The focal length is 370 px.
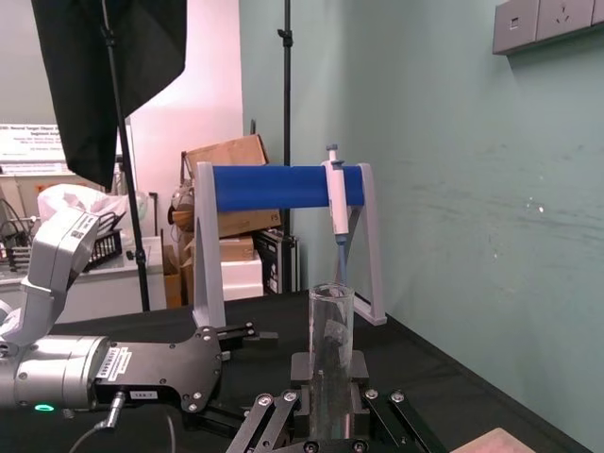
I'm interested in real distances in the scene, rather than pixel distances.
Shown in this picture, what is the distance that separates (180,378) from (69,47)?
3.256ft

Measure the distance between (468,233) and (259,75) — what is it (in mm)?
1701

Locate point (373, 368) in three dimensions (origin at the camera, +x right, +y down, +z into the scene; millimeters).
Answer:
(94, 190, 517)

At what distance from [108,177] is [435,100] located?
36.59 inches

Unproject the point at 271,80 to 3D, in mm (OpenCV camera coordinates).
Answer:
(-182, -806, 1966)

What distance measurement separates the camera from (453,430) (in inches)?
15.82

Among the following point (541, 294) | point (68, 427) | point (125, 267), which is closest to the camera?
point (68, 427)

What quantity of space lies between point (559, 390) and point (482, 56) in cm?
67.9

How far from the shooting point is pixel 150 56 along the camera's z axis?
1.086m

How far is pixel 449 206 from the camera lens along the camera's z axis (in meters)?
0.893

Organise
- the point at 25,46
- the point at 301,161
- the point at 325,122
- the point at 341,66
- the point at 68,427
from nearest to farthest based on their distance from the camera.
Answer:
1. the point at 68,427
2. the point at 341,66
3. the point at 325,122
4. the point at 301,161
5. the point at 25,46

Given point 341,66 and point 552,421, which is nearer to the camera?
point 552,421

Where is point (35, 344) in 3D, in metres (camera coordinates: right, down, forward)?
(-0.214, 0.089, 0.291)

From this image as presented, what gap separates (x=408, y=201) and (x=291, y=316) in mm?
527

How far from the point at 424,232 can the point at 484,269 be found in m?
0.204

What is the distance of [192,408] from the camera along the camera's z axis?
27.6 cm

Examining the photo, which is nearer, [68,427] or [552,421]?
[68,427]

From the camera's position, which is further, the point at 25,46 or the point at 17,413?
the point at 25,46

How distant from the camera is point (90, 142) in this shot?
984mm

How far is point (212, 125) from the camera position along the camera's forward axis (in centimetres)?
248.3

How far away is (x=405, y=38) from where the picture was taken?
3.221 ft

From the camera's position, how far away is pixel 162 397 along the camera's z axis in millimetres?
294

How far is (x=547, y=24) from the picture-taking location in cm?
61.3
